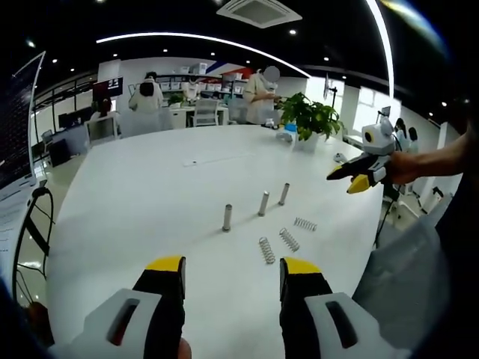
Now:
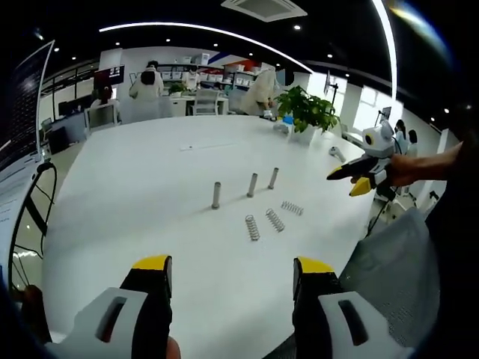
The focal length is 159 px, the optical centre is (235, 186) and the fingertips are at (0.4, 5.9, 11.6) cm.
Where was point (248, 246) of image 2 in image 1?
[263, 270]
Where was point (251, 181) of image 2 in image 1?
[262, 200]
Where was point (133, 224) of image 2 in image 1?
[139, 249]
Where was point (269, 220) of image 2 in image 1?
[283, 239]
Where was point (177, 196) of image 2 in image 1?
[184, 218]
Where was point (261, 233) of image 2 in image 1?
[276, 255]
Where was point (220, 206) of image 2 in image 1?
[231, 228]
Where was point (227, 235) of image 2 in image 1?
[241, 260]
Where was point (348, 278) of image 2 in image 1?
[361, 293]
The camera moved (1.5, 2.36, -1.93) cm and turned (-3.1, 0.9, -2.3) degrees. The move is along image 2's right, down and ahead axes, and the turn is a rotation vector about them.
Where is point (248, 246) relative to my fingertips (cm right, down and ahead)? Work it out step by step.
In image 1: (263, 270)
Lens distortion: too large to triangulate
Depth ≈ 25.4 cm
Right of the camera ≈ 2.3 cm
Down from the camera ≈ 10.2 cm
Offset = (right, down, depth) - fingertips = (2.3, 10.2, 25.4) - (0.4, 5.9, 11.6) = (1.9, 4.3, 13.8) cm
Between the fingers? no
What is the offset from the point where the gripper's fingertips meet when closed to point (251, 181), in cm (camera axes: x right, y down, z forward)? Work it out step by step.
In image 1: (262, 200)
Lens distortion: too large to triangulate
Depth ≈ 34.6 cm
Right of the camera = (x - centre x) · depth / focal length = (251 - 235) · 34.6 / 159 = 3.5 cm
Down from the camera = (y - centre y) · depth / focal length = (181 - 186) · 34.6 / 159 = -1.1 cm
Offset = (right, down, depth) - fingertips = (3.5, -1.1, 34.6) - (0.4, 5.9, 11.6) = (3.1, -7.0, 23.0) cm
Between the fingers? no
